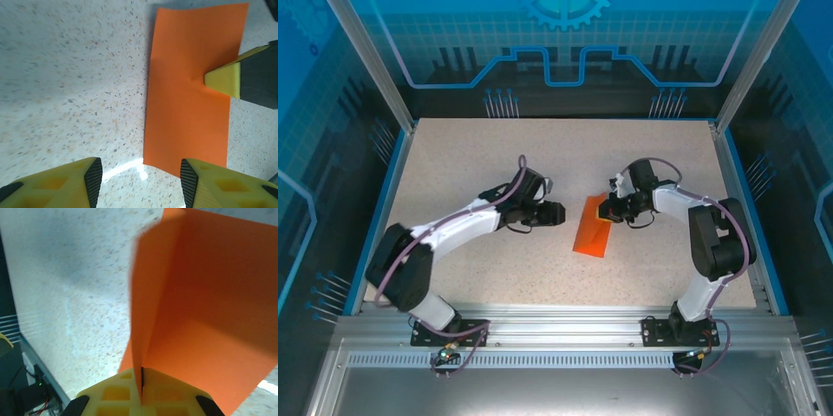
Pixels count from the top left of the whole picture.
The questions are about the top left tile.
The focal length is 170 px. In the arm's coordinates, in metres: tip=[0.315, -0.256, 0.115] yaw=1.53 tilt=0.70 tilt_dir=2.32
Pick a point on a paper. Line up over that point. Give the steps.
Paper: at (191, 87)
Where the gripper would land: (93, 135)
Offset right in the image ≈ 0.103 m
Offset up in the image ≈ 0.054 m
Image right, in the arm's axes = (cos(yaw), sin(yaw)) = (cos(1.53), sin(1.53)) = (0.041, 0.999)
Image up, in the arm's axes = (-sin(yaw), cos(yaw)) = (-0.999, 0.041)
Move = offset right × image right + offset up × image up = 0.103 × (0.041, 0.999) + 0.054 × (-0.999, 0.041) = (-0.050, 0.105) m
New position = tip + move = (0.315, -0.256) + (-0.050, 0.105) = (0.265, -0.151) m
Length of the move = √((-0.050)² + 0.105²) = 0.116 m
Lined up to begin with (within 0.02 m)? 0.116 ≥ 0.02, so no
